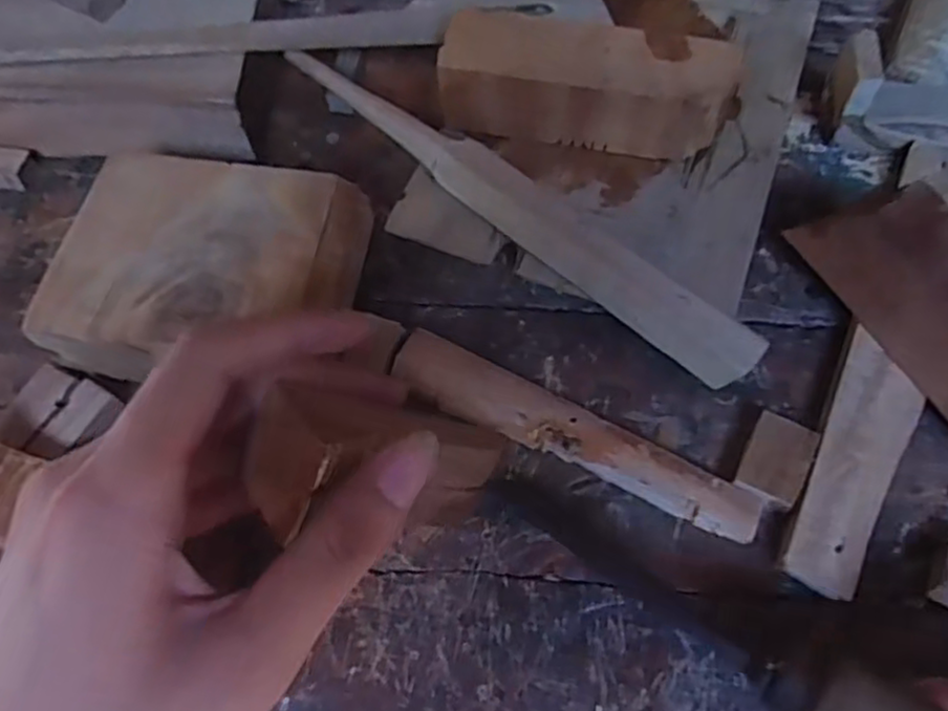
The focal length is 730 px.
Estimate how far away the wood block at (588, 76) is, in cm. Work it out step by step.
Edge pixels: (435, 64), (726, 104)
Real size ≈ 12.9 cm
Size in the image = √((726 − 435)² + (104 − 64)²) = 294 px
Depth = focal length × real size ÷ size in the image = 730 × 12.9 ÷ 294 = 32.0 cm
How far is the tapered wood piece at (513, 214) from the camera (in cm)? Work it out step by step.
Edge pixels: (287, 52), (748, 372)
Real size ≈ 23.3 cm
Size in the image = √((748 − 287)² + (372 − 52)²) = 561 px
Depth = focal length × real size ÷ size in the image = 730 × 23.3 ÷ 561 = 30.3 cm
